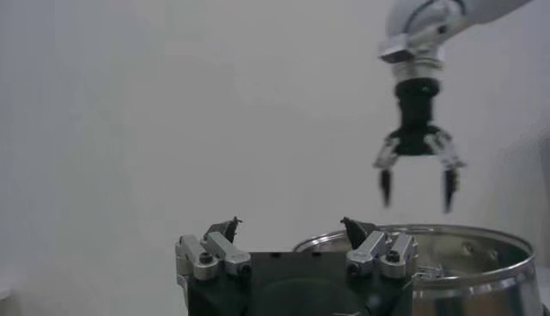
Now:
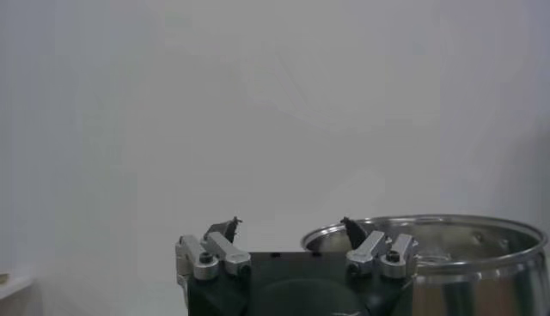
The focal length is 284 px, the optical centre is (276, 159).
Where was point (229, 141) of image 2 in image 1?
[220, 148]
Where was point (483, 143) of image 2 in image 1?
[473, 154]
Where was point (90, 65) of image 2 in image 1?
[80, 68]
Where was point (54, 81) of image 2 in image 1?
[41, 83]
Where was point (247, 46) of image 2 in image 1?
[241, 53]
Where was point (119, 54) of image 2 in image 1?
[109, 58]
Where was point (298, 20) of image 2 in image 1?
[292, 28]
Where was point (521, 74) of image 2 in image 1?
[508, 86]
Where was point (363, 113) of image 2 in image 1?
[356, 122]
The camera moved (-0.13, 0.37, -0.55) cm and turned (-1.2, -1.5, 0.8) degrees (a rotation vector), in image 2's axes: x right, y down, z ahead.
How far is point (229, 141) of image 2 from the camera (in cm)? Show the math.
Match in image 1: (220, 148)
Lens distortion: small
Corrected for the turn = (220, 148) rotated by (1.2, 1.5, -0.8) degrees = (227, 143)
Parallax in x = 227 - 229 = -2 px, too small to triangulate
Depth by eye ≈ 71.0 cm
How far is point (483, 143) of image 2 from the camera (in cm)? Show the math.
Match in image 1: (473, 154)
Lens distortion: small
Corrected for the turn = (473, 154) rotated by (1.2, 1.5, -0.8) degrees = (484, 145)
Parallax in y = 145 - 143 = 2 px, too small to triangulate
Depth by eye ≈ 80.8 cm
